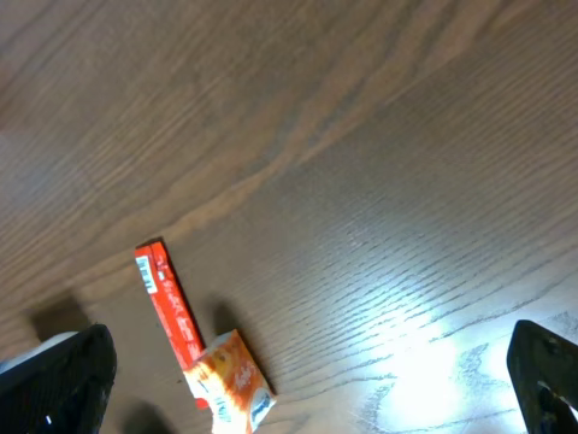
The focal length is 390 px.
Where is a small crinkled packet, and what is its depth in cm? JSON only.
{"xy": [226, 380], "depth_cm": 29.6}
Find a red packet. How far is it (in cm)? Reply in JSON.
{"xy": [161, 283], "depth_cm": 33.7}
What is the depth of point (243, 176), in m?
0.30
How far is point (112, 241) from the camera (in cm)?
35.5
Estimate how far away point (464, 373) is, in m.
0.29
